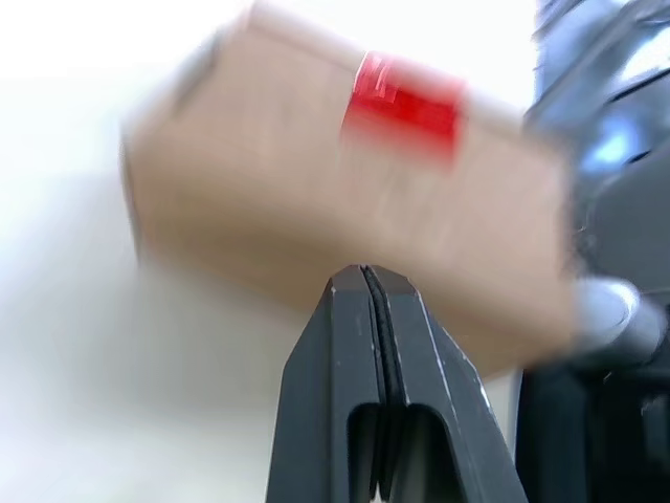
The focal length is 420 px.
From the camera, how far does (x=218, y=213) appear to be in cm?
9.2

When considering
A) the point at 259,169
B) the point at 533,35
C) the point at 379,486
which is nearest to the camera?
the point at 379,486

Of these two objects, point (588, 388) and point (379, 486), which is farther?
point (588, 388)

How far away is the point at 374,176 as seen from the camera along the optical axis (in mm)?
100

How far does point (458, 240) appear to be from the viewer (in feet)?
0.317

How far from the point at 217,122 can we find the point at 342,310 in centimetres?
6.1

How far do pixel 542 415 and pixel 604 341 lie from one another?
2.8 cm

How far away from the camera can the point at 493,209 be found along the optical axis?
0.347 ft

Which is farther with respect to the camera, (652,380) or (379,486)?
(652,380)

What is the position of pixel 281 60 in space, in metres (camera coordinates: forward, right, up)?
(0.119, -0.015, 0.056)

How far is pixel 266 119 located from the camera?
102 mm

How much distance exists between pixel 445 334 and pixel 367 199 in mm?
44

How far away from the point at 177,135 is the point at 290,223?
0.033 meters

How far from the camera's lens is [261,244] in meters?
0.095

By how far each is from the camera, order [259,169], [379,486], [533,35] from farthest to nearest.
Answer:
[533,35]
[259,169]
[379,486]

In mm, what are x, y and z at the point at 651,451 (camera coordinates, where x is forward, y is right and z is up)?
(110, 86, -54)

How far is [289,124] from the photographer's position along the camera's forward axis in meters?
0.103

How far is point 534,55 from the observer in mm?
300

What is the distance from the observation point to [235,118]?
0.100 m

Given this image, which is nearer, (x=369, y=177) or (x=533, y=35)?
(x=369, y=177)

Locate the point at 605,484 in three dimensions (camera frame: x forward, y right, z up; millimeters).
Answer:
(102, 68, -58)

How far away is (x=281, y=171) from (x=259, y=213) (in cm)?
1.1
